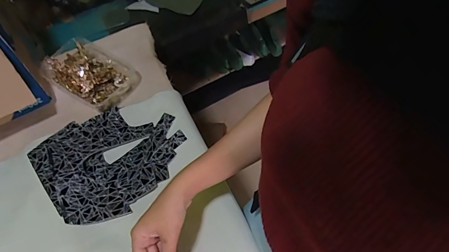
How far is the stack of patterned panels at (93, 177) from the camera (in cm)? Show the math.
Edge pixels: (45, 189), (175, 117)
Physical size ≈ 26.6 cm
Size in the image = √((175 − 45)² + (189 − 117)²) = 149 px
Focal length ≈ 330 px
Depth = focal length × physical size ÷ size in the image = 330 × 26.6 ÷ 149 = 58.9 cm
